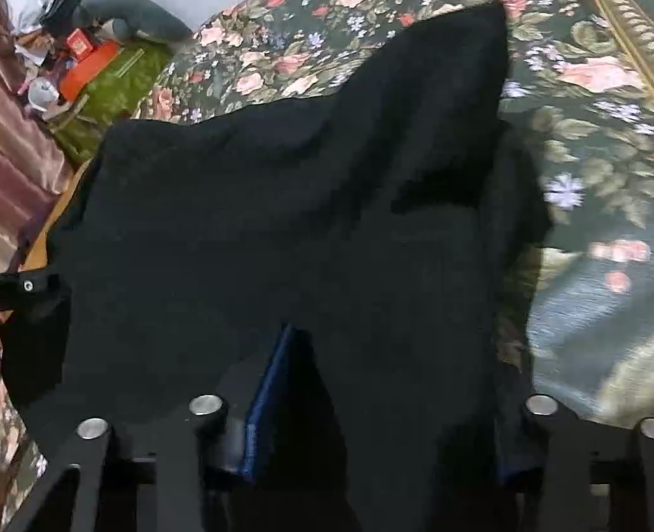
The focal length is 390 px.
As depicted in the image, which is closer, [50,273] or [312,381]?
[312,381]

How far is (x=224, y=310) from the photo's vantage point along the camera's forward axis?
14.4 centimetres

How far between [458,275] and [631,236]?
5.9cm

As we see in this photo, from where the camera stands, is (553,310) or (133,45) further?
(133,45)

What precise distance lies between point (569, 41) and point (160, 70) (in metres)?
1.62

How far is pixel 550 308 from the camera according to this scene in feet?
0.34

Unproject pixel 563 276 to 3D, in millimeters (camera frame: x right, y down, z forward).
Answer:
(72, 4, 105)

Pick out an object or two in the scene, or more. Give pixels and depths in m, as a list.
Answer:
- black garment [280, 221]: 0.149 m
- floral bedspread [623, 170]: 0.107 m

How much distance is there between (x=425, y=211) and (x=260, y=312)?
66 mm

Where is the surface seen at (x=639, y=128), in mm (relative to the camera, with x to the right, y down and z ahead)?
(133, -57, 122)

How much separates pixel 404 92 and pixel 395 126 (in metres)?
0.01

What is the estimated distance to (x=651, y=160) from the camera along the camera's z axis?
4.06 inches

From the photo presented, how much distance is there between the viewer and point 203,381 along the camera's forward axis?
0.13 meters

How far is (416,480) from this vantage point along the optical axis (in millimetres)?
90

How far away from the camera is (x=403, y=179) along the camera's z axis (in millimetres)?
128

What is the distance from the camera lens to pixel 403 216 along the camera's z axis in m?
0.13

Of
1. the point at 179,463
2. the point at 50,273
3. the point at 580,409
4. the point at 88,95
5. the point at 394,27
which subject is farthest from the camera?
the point at 88,95

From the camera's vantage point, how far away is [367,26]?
405 mm
